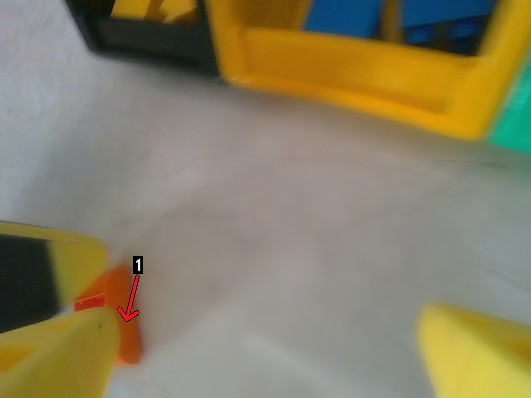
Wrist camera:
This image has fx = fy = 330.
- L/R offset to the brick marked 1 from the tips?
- left: 8.9 centimeters
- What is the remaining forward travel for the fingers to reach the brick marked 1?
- approximately 8.5 centimeters
